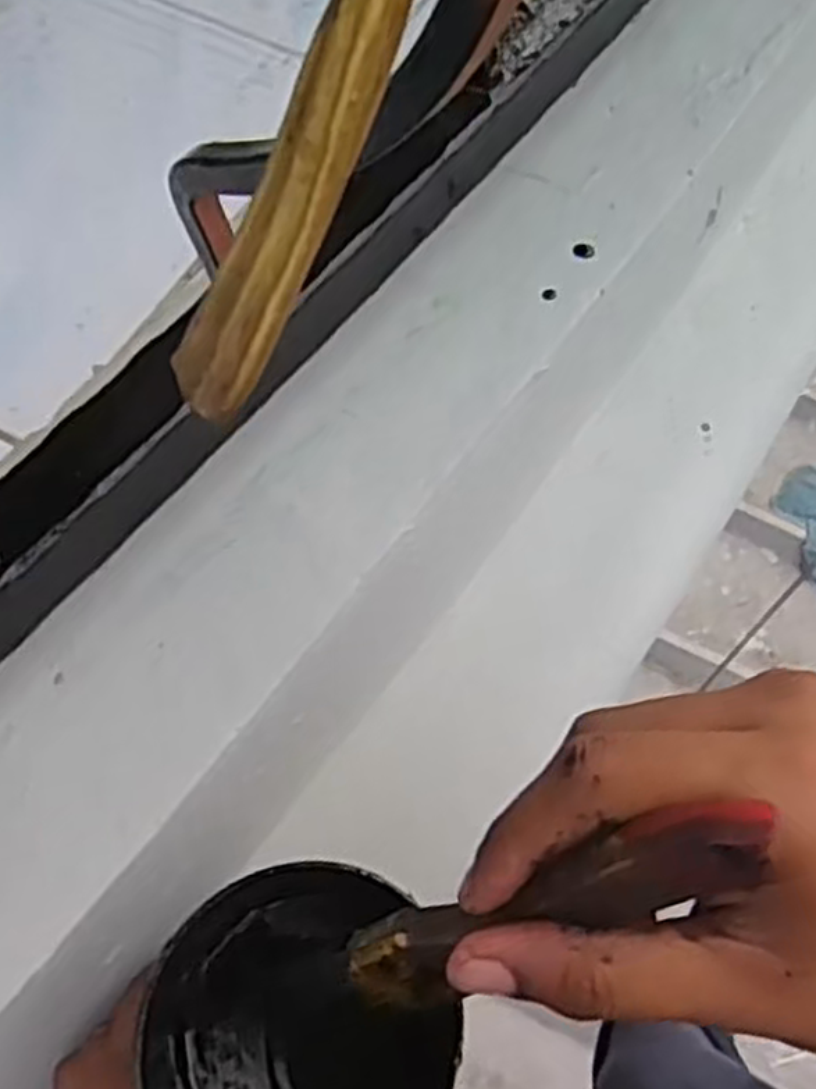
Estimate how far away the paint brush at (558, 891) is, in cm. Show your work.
Edges: (349, 975), (775, 821)
True size across the view: about 10.0 cm
Size in the image = sqrt((775 - 349)^2 + (975 - 821)^2) = 453 px
Focal length: about 1020 px
Depth = focal length * true size / size in the image = 1020 * 10.0 / 453 = 22.5 cm
